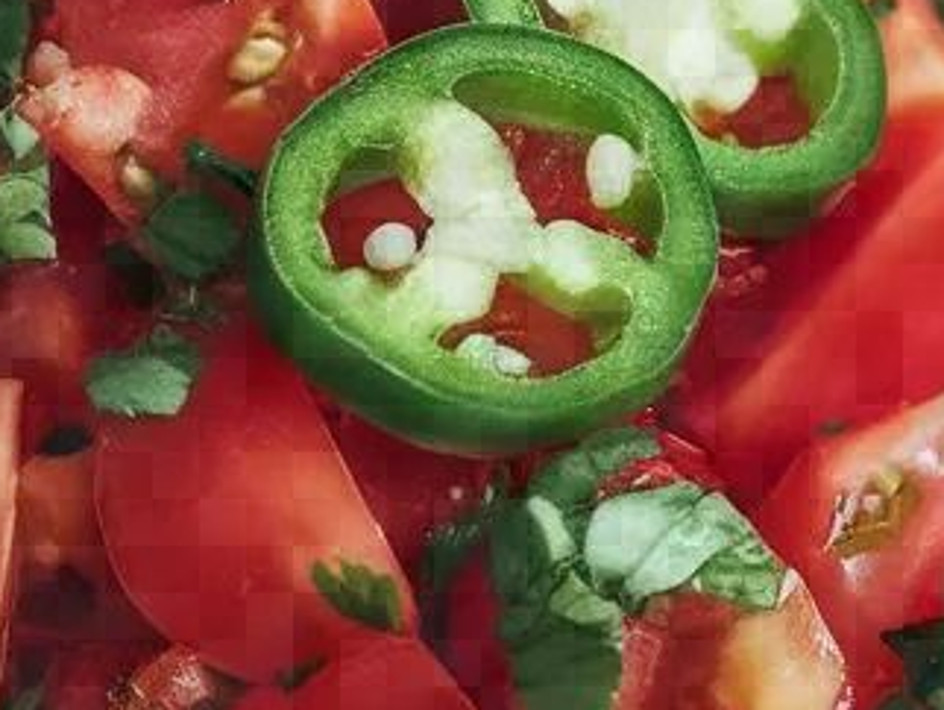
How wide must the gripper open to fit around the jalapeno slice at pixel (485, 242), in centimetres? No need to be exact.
Approx. 3 centimetres.
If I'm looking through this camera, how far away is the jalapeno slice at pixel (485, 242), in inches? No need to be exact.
Approx. 13 inches.
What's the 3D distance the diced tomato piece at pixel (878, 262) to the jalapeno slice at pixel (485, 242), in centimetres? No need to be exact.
Approx. 3 centimetres.
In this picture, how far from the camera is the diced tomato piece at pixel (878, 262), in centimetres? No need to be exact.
Approx. 34 centimetres.
